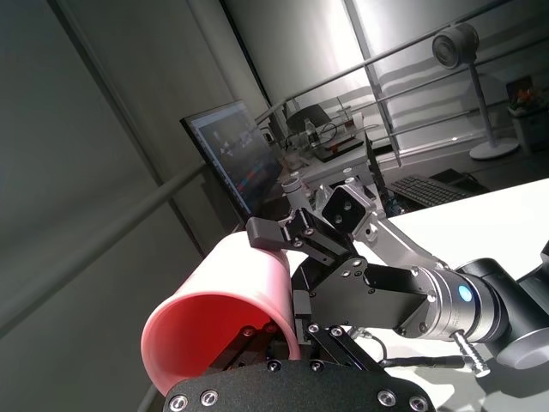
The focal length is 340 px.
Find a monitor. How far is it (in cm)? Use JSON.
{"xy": [236, 154], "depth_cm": 117.2}
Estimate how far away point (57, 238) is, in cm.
89.0
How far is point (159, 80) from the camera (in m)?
1.68
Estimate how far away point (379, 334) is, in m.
0.47
